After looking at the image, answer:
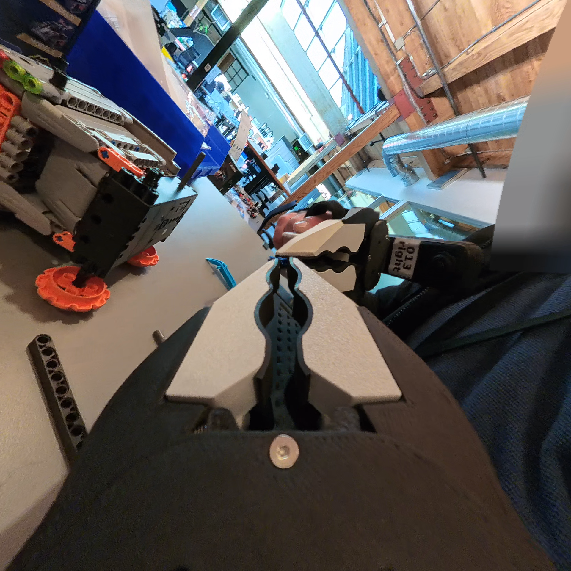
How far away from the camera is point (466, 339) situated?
213 mm

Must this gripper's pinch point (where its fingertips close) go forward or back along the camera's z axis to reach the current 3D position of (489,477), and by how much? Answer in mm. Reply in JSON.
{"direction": "back", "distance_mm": 103}

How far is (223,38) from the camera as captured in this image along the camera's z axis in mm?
1129

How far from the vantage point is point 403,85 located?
11.230ft

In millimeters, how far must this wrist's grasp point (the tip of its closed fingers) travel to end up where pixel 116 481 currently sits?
123

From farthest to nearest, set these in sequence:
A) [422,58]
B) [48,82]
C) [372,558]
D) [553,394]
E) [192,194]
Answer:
[422,58], [192,194], [553,394], [48,82], [372,558]

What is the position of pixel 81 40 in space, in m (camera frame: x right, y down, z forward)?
(-0.282, -0.339, 0.332)

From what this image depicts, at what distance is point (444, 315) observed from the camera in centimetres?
24.9

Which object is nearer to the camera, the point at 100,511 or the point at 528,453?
the point at 100,511

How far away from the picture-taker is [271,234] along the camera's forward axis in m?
4.207

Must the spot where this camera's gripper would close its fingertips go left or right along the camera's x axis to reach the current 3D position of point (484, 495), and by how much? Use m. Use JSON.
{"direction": "right", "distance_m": 0.038}

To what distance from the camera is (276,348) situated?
33.5 centimetres

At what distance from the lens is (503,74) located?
2506 mm

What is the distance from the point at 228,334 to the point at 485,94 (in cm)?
426.3

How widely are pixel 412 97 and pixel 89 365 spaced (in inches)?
180.30

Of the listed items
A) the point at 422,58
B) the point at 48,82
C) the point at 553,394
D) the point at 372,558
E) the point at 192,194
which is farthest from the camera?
the point at 422,58

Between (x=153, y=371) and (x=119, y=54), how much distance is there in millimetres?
476

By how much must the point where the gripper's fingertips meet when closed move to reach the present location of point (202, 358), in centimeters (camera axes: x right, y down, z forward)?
(-2.6, 3.8, -7.8)

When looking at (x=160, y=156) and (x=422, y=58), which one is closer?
(x=160, y=156)

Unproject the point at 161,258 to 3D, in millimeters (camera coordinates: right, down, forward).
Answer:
(-147, -32, 283)

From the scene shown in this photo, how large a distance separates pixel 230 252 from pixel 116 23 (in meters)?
0.344

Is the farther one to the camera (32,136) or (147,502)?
(32,136)

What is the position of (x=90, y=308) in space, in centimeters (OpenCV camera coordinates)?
(-13.5, 1.6, 16.6)

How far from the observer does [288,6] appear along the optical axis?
4518mm

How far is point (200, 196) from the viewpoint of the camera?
50.8cm

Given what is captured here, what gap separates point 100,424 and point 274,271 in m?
0.083

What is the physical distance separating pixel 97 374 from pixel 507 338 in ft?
1.023
